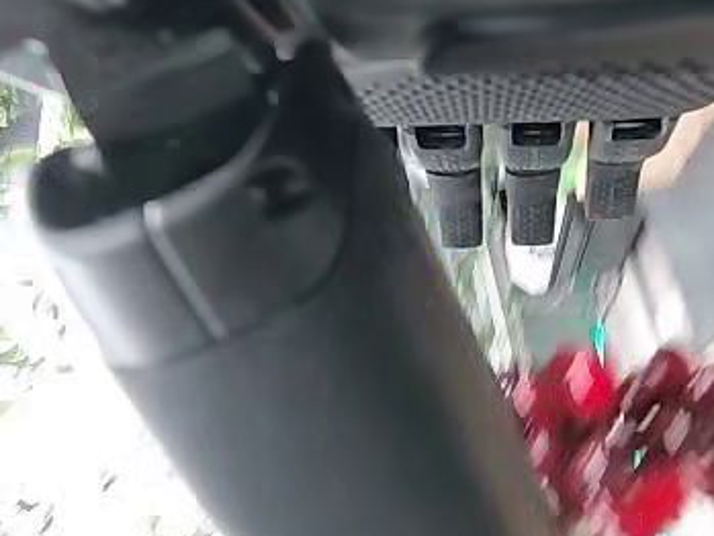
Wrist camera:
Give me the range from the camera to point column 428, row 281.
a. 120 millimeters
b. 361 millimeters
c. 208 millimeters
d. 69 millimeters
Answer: d.
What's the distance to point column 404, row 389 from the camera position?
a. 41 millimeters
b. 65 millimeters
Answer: b.
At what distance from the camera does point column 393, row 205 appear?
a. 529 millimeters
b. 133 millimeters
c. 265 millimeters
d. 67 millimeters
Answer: d.
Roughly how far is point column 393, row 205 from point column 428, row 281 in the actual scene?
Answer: 9 millimeters
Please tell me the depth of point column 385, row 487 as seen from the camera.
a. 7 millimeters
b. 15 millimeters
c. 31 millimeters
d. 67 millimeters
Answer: d.
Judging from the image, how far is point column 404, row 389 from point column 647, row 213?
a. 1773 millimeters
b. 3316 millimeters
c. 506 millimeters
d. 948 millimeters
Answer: d.
